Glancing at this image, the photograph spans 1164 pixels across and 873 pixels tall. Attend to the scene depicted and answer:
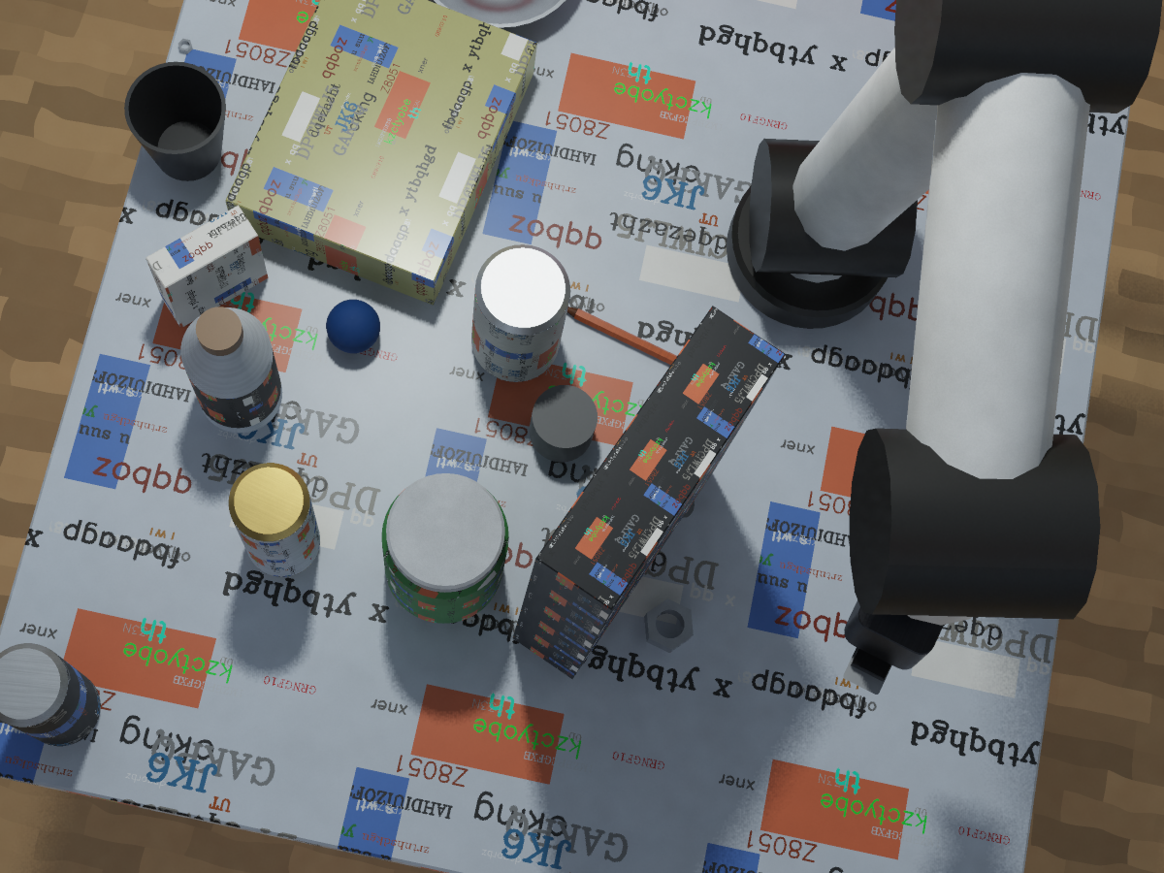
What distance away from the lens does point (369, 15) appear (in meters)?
1.422

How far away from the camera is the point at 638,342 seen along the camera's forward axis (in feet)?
4.662

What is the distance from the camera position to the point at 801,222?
132.3 centimetres

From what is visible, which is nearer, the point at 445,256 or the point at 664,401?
the point at 664,401

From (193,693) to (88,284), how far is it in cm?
105.2

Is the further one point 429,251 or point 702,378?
point 429,251

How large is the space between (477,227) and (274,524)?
0.323 metres

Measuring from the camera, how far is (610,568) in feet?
3.541

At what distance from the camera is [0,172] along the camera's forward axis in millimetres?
2299

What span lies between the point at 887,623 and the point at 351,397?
49.8 centimetres

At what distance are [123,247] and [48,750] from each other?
0.374 m

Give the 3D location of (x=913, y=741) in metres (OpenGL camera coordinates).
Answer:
(0.239, -0.220, -1.368)

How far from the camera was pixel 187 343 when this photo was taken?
4.201 feet

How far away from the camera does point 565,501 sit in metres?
1.394

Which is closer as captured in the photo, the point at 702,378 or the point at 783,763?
the point at 702,378

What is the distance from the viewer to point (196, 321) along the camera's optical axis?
1.289 metres

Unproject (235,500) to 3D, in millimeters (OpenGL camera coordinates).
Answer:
(-227, -42, -1238)
